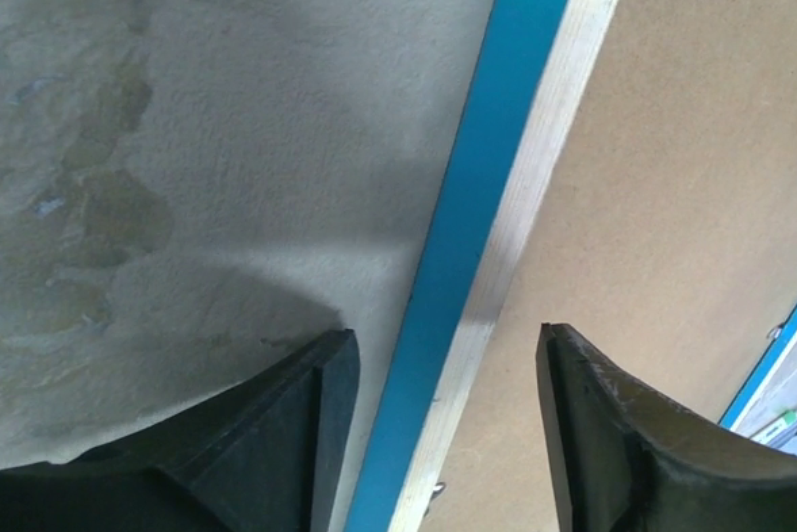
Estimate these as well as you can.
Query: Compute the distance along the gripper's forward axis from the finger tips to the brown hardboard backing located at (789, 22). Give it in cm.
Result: About 11cm.
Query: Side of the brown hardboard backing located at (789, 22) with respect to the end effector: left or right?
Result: I'm going with right.
